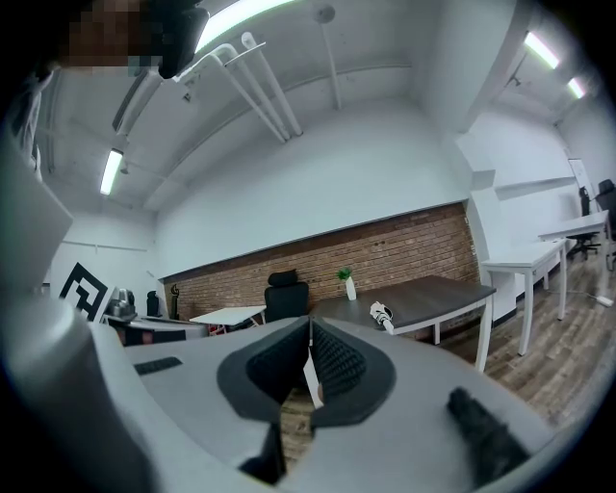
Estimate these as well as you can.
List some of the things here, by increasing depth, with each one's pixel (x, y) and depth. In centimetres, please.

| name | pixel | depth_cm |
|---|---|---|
| white and black object | [378, 311] | 68.0 |
| white vase with plant | [345, 273] | 124.7 |
| white table | [227, 316] | 143.4 |
| black office chair | [286, 297] | 147.2 |

